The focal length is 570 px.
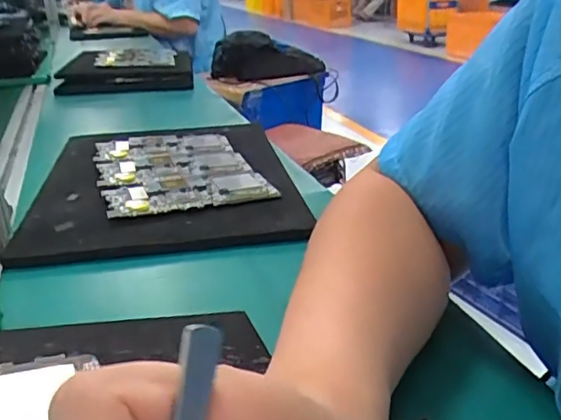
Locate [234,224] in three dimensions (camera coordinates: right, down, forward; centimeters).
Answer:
(-3.8, 1.2, 46.8)

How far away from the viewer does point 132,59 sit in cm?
105.4

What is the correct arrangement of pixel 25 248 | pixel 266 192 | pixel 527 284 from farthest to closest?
pixel 266 192, pixel 25 248, pixel 527 284

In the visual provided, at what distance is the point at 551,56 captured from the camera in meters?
0.24

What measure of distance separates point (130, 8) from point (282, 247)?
1.33 m

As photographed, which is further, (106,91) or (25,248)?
(106,91)

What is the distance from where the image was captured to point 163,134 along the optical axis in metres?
0.68

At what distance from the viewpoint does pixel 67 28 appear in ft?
5.25

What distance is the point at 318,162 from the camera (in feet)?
4.17

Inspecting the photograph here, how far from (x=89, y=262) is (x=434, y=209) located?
10.25 inches

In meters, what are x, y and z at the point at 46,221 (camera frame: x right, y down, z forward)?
(-0.203, 0.010, 0.490)

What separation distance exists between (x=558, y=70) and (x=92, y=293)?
1.150 feet

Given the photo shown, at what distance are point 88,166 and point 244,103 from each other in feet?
3.10

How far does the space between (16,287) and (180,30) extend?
1.32 m

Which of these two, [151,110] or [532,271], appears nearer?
[532,271]

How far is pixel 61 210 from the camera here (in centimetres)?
50.4

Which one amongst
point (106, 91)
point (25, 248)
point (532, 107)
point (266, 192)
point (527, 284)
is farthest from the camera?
point (106, 91)

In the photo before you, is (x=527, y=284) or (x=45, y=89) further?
(x=45, y=89)

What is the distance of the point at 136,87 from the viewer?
97.6cm

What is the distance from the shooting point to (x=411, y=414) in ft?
0.95

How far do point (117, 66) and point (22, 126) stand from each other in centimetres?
20.3

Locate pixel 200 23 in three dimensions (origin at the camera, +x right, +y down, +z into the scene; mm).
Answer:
(-230, -535, 1628)

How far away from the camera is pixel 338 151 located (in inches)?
51.29
